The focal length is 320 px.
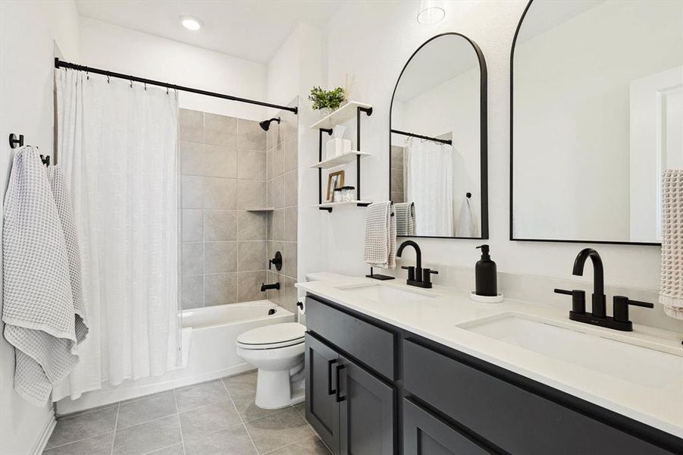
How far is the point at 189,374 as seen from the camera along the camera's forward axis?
8.05 ft

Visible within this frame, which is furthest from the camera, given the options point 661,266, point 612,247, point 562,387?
point 612,247

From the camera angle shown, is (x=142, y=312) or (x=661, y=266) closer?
(x=661, y=266)

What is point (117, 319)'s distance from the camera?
6.82 ft

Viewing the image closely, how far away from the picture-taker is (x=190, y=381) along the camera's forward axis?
245cm

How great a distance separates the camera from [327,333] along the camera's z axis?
5.01ft

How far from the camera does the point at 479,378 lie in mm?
789

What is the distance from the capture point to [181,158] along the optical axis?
118 inches

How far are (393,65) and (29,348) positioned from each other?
7.45 ft

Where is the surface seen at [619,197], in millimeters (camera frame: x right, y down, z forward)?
(868, -93, 1013)

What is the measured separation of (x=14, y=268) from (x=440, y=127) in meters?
1.97

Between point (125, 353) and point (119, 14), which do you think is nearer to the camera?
point (125, 353)

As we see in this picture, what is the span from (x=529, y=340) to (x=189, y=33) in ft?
10.9

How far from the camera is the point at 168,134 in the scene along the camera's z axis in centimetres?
225

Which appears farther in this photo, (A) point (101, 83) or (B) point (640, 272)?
(A) point (101, 83)

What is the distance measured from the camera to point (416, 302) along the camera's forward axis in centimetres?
130

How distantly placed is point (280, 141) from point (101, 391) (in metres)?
2.32

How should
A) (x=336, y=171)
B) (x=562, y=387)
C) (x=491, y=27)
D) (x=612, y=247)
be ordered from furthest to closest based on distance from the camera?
(x=336, y=171) → (x=491, y=27) → (x=612, y=247) → (x=562, y=387)

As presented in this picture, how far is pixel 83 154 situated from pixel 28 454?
159cm

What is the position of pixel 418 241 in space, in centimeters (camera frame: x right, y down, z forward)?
(42, 8, 176)

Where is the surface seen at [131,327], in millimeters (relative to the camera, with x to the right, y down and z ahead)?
(-1374, 652, 2123)

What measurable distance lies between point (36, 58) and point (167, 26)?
4.55ft

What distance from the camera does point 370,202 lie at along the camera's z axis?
2123 mm
